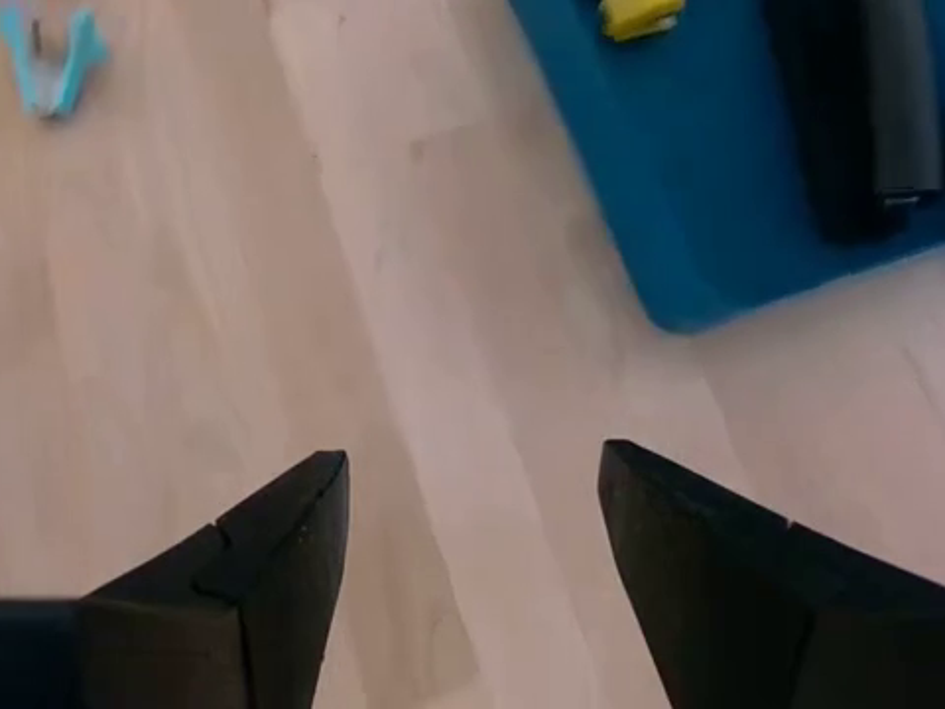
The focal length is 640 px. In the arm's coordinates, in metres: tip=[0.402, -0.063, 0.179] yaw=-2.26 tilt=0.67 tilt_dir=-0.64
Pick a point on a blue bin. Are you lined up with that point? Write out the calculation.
Blue bin: pixel (670, 99)
Going straight down, the gripper lands at: (450, 522)
Offset right in the picture ~ 0.118 m
Offset up in the picture ~ 0.215 m
Picture right, in the arm's axes = (cos(yaw), sin(yaw)) = (cos(-2.26), sin(-2.26)) = (-0.636, -0.772)
Picture up, in the arm's axes = (-sin(yaw), cos(yaw)) = (0.772, -0.636)
Move = offset right * picture right + offset up * picture up = 0.118 * (-0.636, -0.772) + 0.215 * (0.772, -0.636) = (0.091, -0.228) m
New position = tip + move = (0.402, -0.063) + (0.091, -0.228) = (0.493, -0.291) m
Length of the move = sqrt(0.091**2 + (-0.228)**2) = 0.245 m
Lined up (within 0.02 m)? 0.245 >= 0.02, so no
